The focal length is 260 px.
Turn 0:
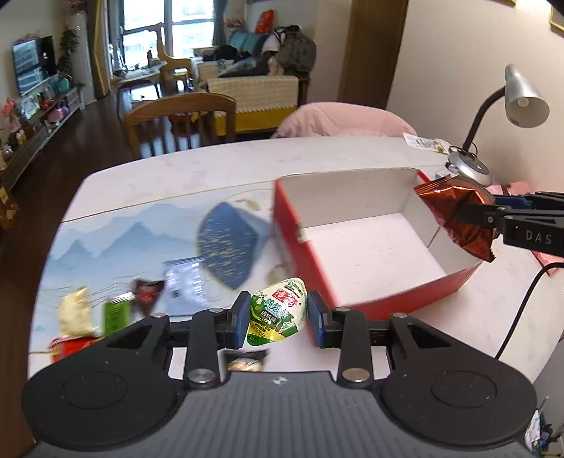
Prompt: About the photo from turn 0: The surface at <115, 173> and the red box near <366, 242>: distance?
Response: Roughly 58.5 cm.

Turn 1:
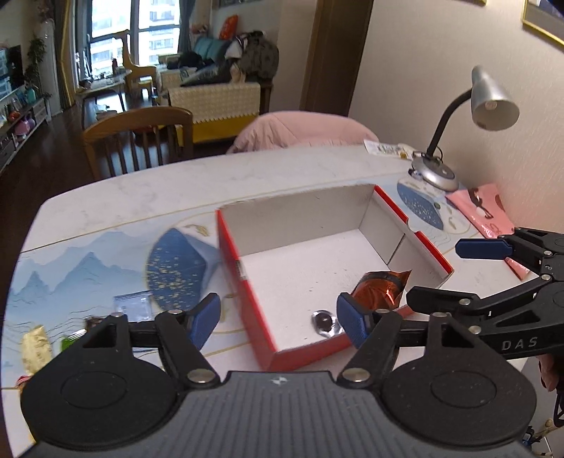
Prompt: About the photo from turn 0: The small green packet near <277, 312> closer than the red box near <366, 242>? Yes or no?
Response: yes

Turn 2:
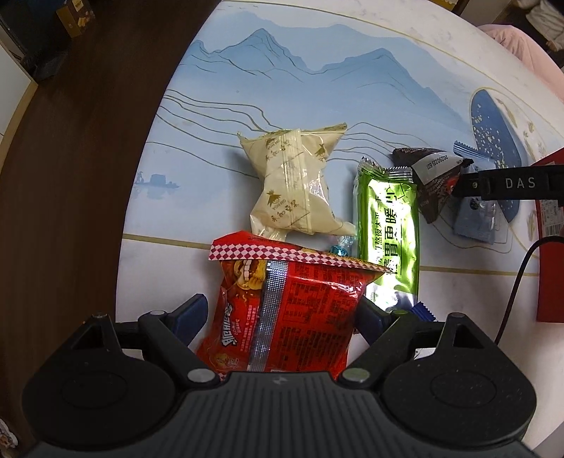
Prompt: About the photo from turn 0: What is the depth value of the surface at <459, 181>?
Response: It's 20.0 cm away.

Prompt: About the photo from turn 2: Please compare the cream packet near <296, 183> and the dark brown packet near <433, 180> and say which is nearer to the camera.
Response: The cream packet is nearer.

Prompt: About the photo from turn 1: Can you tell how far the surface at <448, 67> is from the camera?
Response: Estimated at 69.1 cm.

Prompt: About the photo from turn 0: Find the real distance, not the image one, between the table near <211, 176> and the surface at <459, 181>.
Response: Somewhere around 47.3 cm.

